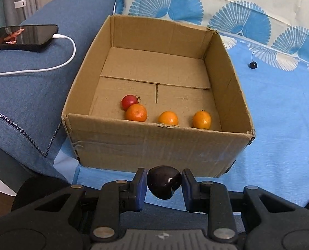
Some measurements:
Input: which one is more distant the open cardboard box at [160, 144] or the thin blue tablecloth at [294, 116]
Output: The thin blue tablecloth is the more distant one.
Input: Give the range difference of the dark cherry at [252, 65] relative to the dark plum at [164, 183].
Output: Something like 46.1 centimetres.
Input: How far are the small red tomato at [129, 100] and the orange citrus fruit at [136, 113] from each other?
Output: They're about 3.8 centimetres apart.
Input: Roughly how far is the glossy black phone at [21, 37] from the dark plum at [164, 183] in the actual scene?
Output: It's about 36.2 centimetres.
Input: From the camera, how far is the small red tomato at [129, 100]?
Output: About 38.6 centimetres.
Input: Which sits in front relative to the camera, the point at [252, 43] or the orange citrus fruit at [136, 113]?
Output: I'd say the orange citrus fruit at [136, 113].
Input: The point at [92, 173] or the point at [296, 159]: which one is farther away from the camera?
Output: The point at [296, 159] is further away.
